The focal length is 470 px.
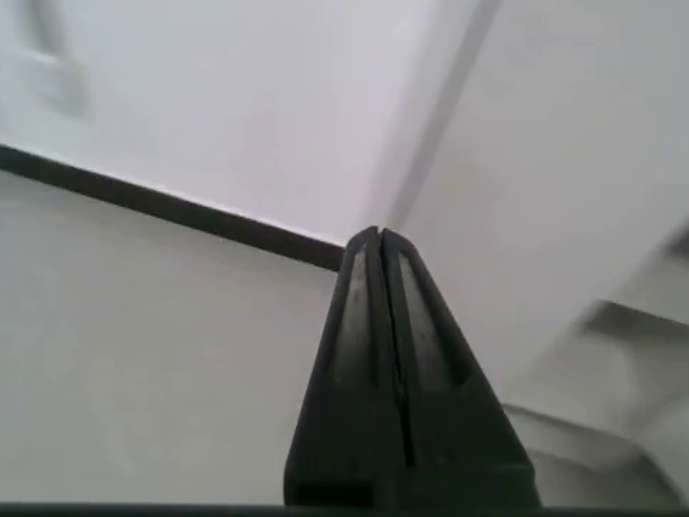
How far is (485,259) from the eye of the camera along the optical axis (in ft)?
1.443

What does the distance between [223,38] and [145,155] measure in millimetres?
248

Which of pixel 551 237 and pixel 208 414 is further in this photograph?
pixel 208 414

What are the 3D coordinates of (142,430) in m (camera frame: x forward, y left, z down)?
(0.619, 0.271, 0.229)

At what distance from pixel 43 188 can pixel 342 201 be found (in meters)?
0.516

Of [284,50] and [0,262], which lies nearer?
[284,50]

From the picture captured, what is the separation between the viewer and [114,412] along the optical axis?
62.4 centimetres

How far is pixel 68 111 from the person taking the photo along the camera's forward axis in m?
0.683

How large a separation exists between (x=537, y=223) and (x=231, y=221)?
1.712 ft

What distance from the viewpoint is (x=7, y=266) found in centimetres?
71.0

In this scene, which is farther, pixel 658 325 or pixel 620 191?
pixel 658 325

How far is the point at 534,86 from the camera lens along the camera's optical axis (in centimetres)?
31.1

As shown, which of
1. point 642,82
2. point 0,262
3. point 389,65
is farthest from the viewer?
point 0,262

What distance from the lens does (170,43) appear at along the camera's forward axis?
1.923ft

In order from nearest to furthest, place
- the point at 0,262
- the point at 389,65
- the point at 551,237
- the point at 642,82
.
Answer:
the point at 642,82 → the point at 551,237 → the point at 389,65 → the point at 0,262

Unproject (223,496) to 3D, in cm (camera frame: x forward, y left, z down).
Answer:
(59.0, 15.5, 30.3)

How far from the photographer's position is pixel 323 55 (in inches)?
22.13

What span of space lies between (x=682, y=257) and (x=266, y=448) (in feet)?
1.983

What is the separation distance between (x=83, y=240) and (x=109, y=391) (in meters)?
0.262

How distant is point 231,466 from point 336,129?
1.544ft

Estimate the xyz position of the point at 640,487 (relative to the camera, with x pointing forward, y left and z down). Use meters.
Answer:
(0.732, -0.467, 0.361)

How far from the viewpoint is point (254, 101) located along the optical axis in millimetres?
622

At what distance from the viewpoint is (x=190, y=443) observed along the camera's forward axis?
624mm
